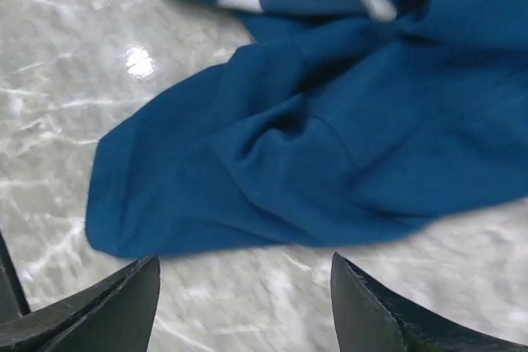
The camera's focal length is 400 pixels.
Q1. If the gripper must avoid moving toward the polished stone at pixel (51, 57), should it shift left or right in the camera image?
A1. Right.

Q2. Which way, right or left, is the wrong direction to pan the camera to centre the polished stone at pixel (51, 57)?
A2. Right.

